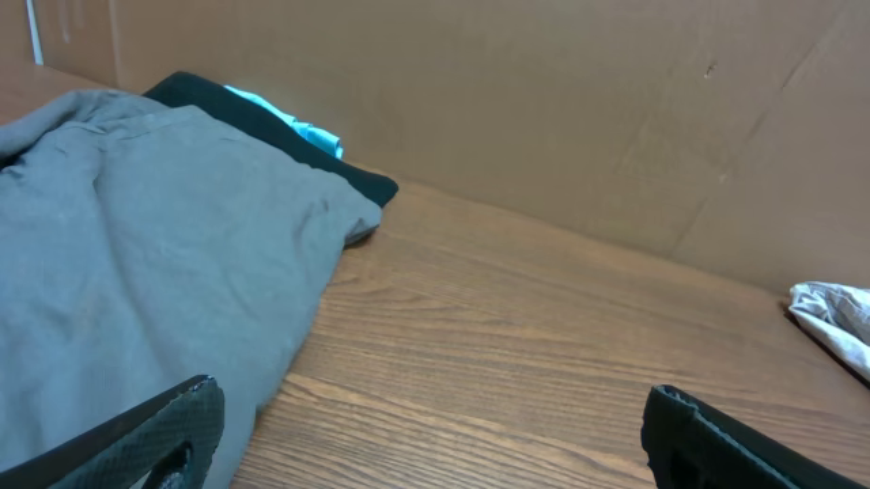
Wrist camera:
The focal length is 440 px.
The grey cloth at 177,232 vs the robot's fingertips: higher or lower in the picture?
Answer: higher
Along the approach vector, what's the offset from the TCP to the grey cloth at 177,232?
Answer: 20.0 cm
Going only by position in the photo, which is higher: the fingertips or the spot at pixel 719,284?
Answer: the spot at pixel 719,284
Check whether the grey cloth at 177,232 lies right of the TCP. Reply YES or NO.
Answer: NO
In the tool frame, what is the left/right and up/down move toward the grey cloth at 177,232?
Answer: 17.6 cm left, 5.1 cm down
